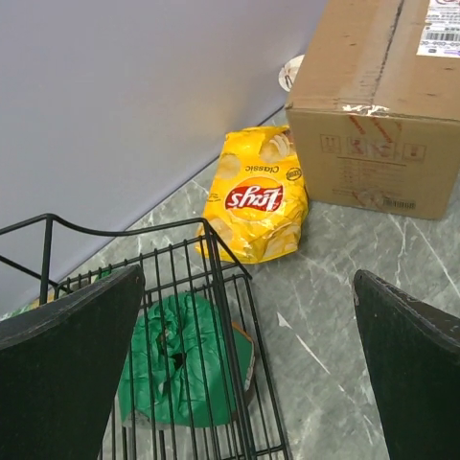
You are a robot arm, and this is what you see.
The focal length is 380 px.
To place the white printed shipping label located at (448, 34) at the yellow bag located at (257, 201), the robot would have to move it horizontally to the left in the image.
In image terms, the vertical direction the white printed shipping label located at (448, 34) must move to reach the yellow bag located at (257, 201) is down.
